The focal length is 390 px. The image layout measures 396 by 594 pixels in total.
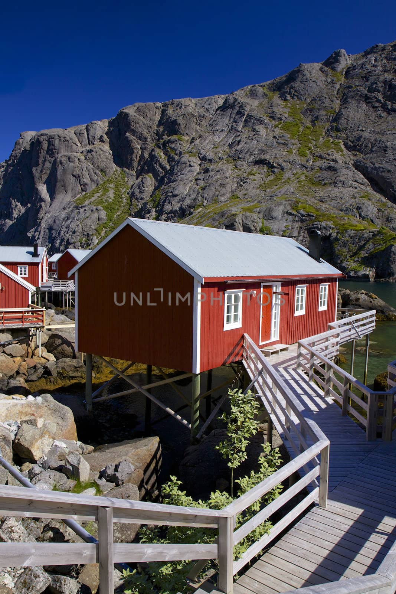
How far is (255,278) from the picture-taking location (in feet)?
47.5

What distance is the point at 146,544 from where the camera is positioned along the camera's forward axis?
10.3 ft

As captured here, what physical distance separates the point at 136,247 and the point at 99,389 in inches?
291

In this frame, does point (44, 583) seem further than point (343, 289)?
No

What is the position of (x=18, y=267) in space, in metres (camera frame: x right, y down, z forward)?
(-19.07, -3.09, 41.84)

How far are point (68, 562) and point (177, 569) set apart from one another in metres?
2.36

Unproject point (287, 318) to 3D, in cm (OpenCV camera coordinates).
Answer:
(401, 95, 1758)

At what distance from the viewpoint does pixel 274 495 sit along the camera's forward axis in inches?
227

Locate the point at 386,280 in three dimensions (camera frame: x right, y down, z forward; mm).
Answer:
(37651, -3230, 78875)

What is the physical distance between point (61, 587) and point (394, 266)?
8402 cm

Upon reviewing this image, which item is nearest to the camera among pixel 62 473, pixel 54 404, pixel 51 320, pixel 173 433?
pixel 62 473

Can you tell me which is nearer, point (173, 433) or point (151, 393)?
point (173, 433)

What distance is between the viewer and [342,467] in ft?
22.4

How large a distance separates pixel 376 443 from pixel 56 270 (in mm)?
54070

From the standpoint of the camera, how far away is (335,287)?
72.9 feet

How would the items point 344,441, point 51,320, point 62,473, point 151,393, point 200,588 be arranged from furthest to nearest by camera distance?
point 51,320 → point 151,393 → point 62,473 → point 344,441 → point 200,588

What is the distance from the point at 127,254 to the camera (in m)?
13.9

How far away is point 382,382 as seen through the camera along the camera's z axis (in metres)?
19.6

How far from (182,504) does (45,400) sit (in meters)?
9.10

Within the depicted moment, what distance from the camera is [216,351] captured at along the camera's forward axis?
13.3 meters

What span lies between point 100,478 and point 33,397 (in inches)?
196

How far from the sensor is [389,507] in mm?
5531
